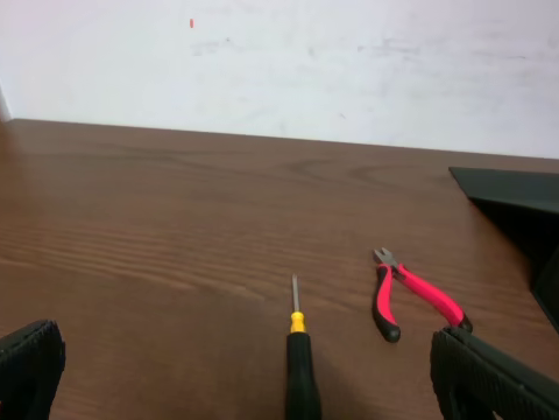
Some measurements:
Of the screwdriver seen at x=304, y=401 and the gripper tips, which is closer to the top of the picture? The gripper tips
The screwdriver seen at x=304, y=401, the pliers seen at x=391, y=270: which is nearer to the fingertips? The screwdriver
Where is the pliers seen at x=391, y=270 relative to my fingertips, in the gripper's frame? Right 5.3 inches; down 5.2 inches; forward 8.7 inches
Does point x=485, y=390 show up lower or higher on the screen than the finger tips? Lower
